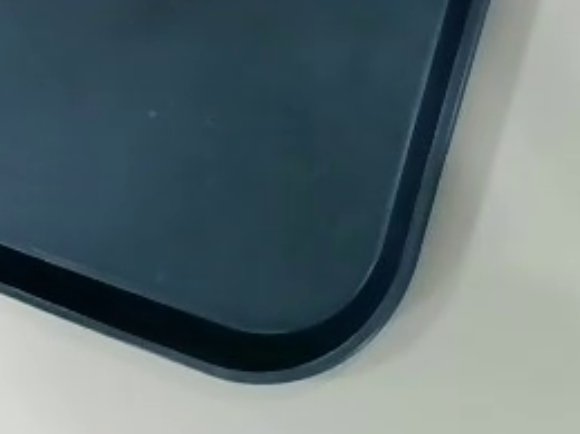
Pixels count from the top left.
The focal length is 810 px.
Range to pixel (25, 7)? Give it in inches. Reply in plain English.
The range from the camera to pixel (25, 7) is 11.8 in.

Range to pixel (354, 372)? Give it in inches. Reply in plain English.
The range from the camera to pixel (354, 372) is 10.6 in.

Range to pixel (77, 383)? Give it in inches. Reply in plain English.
The range from the camera to pixel (77, 383) is 12.4 in.

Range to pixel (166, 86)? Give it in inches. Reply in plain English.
The range from the camera to pixel (166, 86) is 11.0 in.

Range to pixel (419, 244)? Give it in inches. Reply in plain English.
The range from the camera to pixel (419, 244) is 9.5 in.

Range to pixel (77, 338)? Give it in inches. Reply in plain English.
The range from the camera to pixel (77, 338) is 12.3 in.

